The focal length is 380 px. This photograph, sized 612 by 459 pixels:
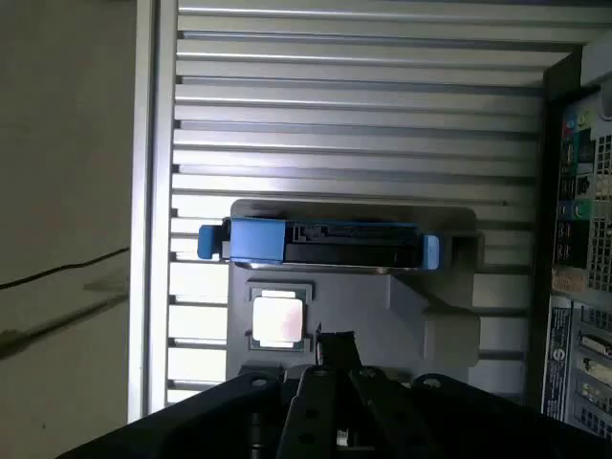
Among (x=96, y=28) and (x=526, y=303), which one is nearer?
(x=526, y=303)

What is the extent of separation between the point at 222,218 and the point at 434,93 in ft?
0.722

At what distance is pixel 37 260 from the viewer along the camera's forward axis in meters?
1.134

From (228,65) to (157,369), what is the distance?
28.5 cm

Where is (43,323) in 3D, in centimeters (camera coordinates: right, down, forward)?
(-80.3, 27.3, 114.7)

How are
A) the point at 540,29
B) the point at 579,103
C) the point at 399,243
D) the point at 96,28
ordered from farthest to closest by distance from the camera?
the point at 96,28, the point at 540,29, the point at 579,103, the point at 399,243

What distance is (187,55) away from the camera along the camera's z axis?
34.1 cm

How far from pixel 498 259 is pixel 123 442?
0.336 m

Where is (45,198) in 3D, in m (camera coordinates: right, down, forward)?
(-0.781, -0.109, 1.125)

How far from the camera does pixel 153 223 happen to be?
34.6 cm

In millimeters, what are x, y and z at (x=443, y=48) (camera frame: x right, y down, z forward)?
(122, -165, 333)

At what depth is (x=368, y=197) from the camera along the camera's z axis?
1.113ft

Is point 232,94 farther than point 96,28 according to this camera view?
No

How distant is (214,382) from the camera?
0.348 meters

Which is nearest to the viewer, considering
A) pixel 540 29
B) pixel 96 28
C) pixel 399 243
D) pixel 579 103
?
pixel 399 243

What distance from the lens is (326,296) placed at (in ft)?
1.100

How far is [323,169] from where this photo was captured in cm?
33.9

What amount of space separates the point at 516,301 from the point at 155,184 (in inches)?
13.61

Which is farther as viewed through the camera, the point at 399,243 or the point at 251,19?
the point at 251,19

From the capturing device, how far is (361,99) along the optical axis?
336 mm

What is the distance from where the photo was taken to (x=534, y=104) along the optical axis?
33.5 centimetres

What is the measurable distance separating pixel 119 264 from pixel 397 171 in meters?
1.031

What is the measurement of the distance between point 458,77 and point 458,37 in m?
0.035
